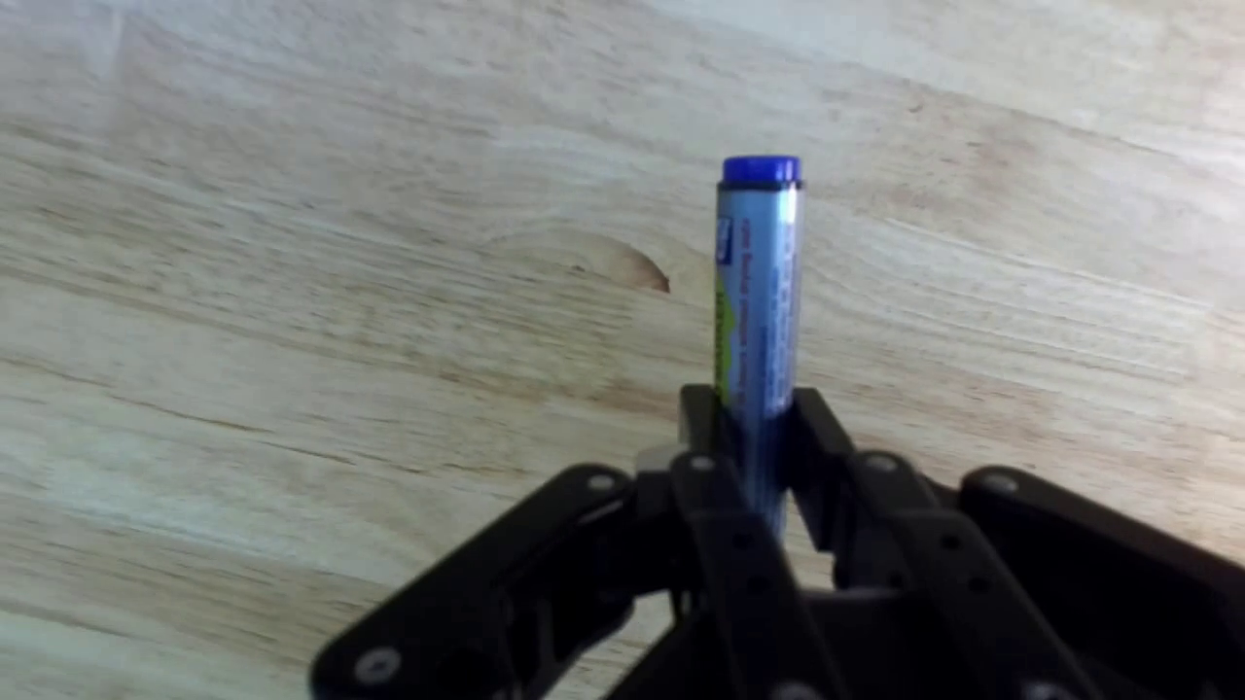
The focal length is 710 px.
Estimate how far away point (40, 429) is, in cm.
29.6
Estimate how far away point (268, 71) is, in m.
0.271
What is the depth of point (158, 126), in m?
0.274
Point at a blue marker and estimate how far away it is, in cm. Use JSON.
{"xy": [759, 188], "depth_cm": 14.6}
